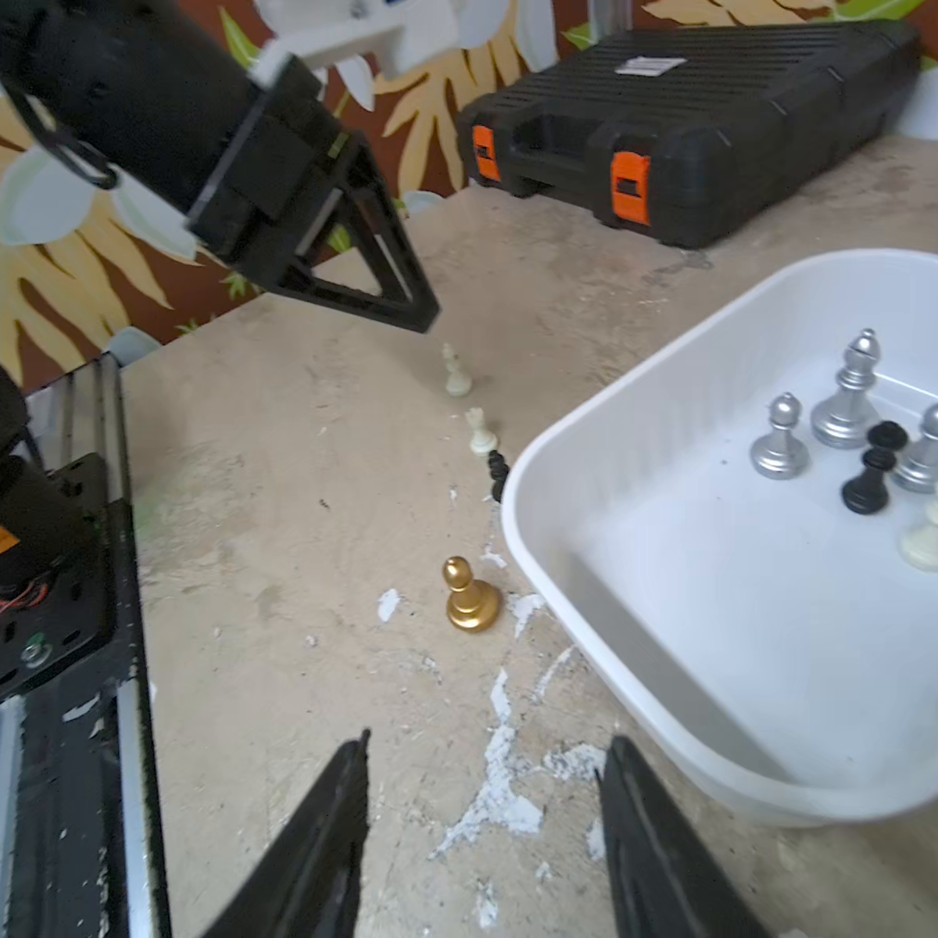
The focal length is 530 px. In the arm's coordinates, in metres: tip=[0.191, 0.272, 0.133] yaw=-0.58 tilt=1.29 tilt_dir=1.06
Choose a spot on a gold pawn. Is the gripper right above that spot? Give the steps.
Gold pawn: pixel (470, 596)
Spot straight below the gripper: (569, 909)
Offset right in the image ≈ -0.032 m
Offset up in the image ≈ 0.108 m
Image right, in the arm's axes = (cos(yaw), sin(yaw)) = (cos(-0.58), sin(-0.58)) = (0.836, -0.548)
Image up, in the arm's axes = (-sin(yaw), cos(yaw)) = (0.548, 0.836)
Move = offset right * image right + offset up * image up = -0.032 * (0.836, -0.548) + 0.108 * (0.548, 0.836) = (0.032, 0.108) m
Goal = tip + move = (0.191, 0.272) + (0.032, 0.108) = (0.223, 0.380) m
Distance to move = sqrt(0.032^2 + 0.108^2) = 0.113 m
Lined up (within 0.02 m)? 0.113 >= 0.02, so no
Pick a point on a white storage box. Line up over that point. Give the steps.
White storage box: pixel (790, 648)
Spot straight below the gripper: (569, 909)
Offset right in the image ≈ 0.099 m
Offset up in the image ≈ 0.074 m
Image right, in the arm's axes = (cos(yaw), sin(yaw)) = (cos(-0.58), sin(-0.58)) = (0.836, -0.548)
Image up, in the arm's axes = (-sin(yaw), cos(yaw)) = (0.548, 0.836)
Move = offset right * image right + offset up * image up = 0.099 * (0.836, -0.548) + 0.074 * (0.548, 0.836) = (0.123, 0.008) m
Goal = tip + move = (0.191, 0.272) + (0.123, 0.008) = (0.314, 0.280) m
Distance to move = sqrt(0.123^2 + 0.008^2) = 0.123 m
Lined up already (within 0.02 m)? 0.123 >= 0.02, so no
